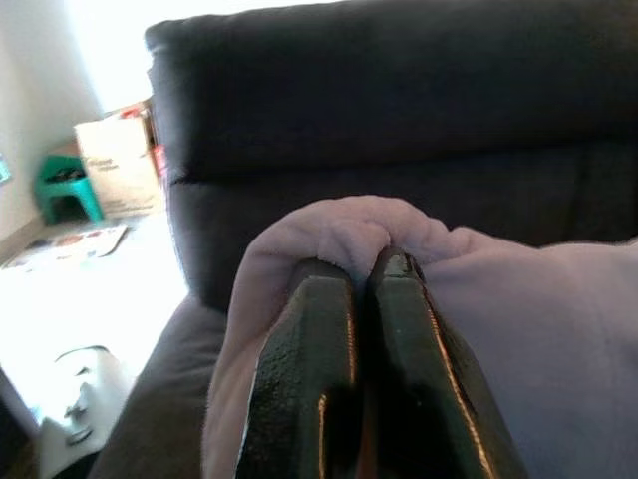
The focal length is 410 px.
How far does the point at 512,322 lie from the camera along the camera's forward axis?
9.7 centimetres

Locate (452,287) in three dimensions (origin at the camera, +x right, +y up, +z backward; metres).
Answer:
(0.034, -0.014, -0.103)

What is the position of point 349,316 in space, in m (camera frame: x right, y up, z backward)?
(0.005, -0.014, -0.067)

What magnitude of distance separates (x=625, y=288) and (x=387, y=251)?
2.58 inches

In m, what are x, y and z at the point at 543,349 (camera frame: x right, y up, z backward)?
(0.053, -0.027, -0.093)

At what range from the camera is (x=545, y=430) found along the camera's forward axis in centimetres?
8.6

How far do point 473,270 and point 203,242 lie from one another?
47.6 centimetres

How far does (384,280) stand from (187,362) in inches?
18.57

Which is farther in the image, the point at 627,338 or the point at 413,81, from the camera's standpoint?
the point at 413,81

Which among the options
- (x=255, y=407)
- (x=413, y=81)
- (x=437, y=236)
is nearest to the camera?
(x=255, y=407)

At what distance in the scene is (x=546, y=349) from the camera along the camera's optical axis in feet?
0.306

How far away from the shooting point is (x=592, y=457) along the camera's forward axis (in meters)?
0.086

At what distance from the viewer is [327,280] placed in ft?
0.252

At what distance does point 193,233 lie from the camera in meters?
0.546

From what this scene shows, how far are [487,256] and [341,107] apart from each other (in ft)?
1.377

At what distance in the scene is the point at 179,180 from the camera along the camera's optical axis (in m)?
0.551

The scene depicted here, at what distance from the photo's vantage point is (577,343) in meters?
0.093

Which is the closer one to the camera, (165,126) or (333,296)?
(333,296)

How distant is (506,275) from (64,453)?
972 millimetres

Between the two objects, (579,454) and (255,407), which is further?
(579,454)

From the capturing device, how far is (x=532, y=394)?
0.089 m

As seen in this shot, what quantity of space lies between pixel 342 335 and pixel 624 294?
8.5 centimetres

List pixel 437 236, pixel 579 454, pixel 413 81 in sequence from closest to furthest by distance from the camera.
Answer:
pixel 579 454
pixel 437 236
pixel 413 81
